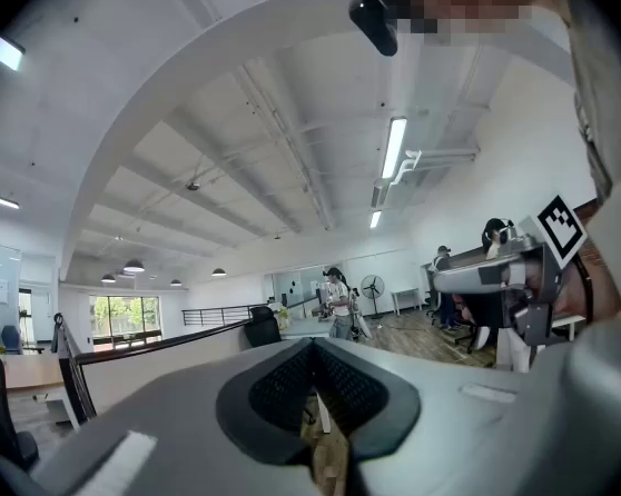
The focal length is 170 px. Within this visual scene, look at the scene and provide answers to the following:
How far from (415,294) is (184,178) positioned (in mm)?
7378

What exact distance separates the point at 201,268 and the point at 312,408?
21.861 feet

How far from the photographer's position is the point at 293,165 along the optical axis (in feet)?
9.774

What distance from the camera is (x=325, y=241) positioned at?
6161 mm

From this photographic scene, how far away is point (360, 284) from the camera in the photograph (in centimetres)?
571.6

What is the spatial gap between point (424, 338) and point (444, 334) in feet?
1.346

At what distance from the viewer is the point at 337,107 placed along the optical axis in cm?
194.5

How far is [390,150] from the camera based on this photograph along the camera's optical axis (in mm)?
2083

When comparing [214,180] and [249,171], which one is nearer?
[214,180]

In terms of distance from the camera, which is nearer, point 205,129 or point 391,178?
point 205,129

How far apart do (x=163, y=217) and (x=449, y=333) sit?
7434mm

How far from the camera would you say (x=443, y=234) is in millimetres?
3584

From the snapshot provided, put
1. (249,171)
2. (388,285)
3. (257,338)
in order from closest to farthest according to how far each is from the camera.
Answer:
(257,338) < (249,171) < (388,285)

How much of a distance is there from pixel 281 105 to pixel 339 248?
4.892m

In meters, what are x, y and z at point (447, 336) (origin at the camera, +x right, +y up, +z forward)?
(2.503, -1.579, 2.289)

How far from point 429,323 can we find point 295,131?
4723 mm

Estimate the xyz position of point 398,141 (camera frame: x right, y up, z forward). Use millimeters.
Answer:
(1170, 1443, 1906)

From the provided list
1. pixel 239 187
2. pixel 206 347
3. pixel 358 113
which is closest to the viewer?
pixel 206 347

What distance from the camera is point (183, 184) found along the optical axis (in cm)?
309.6

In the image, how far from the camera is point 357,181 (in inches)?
149.61

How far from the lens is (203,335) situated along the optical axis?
43.02 inches

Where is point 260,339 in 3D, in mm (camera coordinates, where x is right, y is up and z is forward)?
(-521, -952, 1569)

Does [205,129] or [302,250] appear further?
[302,250]
